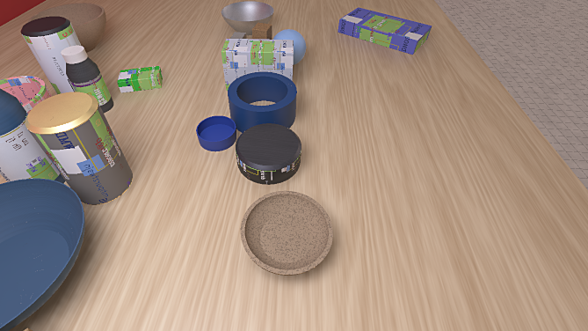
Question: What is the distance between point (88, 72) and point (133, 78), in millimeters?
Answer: 84

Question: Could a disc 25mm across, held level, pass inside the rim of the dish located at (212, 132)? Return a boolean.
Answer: true

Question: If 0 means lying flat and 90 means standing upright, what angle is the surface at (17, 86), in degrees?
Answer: 89

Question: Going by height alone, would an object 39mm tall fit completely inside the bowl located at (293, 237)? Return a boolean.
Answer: false

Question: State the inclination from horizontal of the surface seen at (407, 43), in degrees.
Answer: 89

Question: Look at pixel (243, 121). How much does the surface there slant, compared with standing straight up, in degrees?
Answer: 0

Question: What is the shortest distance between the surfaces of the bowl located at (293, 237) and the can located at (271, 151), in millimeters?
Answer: 26

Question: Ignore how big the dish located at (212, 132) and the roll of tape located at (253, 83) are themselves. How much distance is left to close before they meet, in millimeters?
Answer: 5

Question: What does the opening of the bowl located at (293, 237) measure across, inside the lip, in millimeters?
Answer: 86

